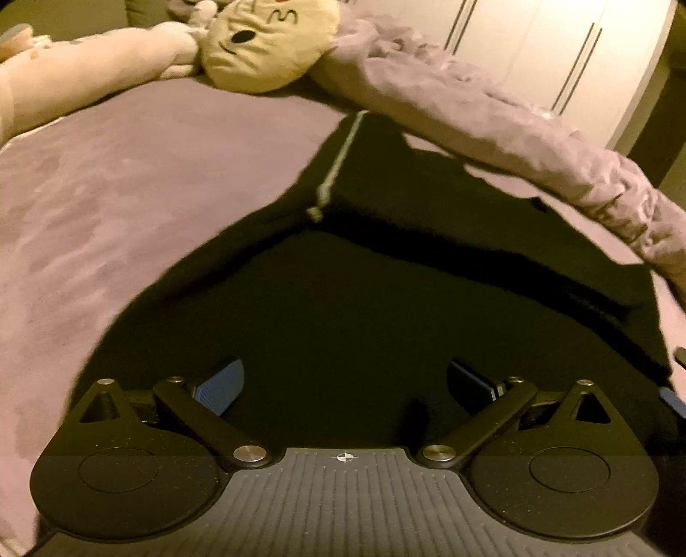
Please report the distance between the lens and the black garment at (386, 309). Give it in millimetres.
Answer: 200
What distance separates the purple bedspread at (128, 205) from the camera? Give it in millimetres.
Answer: 218
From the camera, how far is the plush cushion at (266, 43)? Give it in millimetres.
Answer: 418
